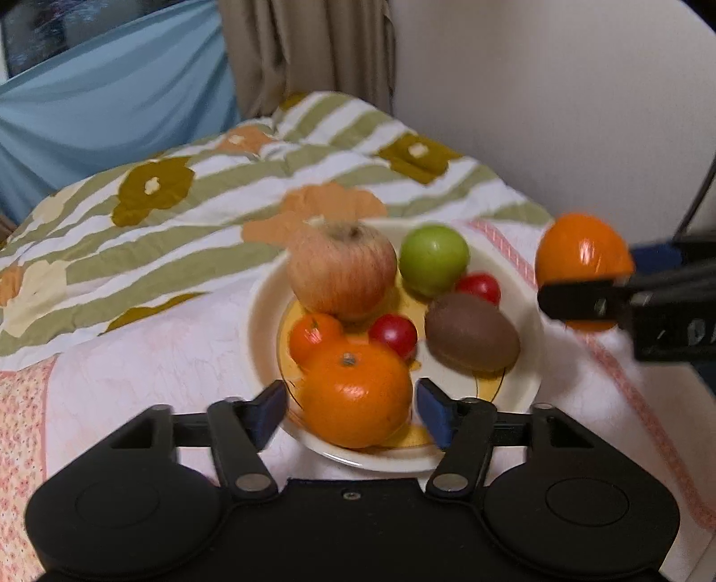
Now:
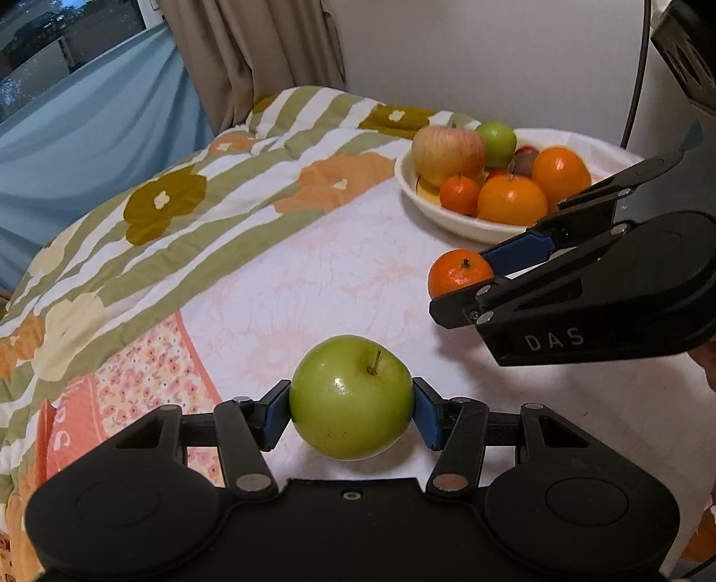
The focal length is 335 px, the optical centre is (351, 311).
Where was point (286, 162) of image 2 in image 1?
[275, 178]
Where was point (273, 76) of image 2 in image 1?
[311, 74]
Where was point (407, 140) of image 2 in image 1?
[414, 184]
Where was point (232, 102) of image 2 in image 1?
[262, 92]
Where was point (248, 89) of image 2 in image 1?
[280, 83]
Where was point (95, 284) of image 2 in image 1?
[72, 253]
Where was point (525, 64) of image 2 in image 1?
[580, 127]
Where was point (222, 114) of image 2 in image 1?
[251, 101]
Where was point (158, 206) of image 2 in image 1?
[147, 191]
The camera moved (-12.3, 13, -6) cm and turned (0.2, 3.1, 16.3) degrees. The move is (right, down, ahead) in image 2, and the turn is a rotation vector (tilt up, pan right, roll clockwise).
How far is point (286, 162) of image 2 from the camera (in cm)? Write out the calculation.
In image 1: (275, 178)
Lens distortion: too large to triangulate
Depth by eye ≈ 73.9 cm
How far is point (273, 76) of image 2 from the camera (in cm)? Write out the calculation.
In image 1: (311, 74)
Lens distortion: too large to triangulate
Depth by eye ≈ 98.8 cm
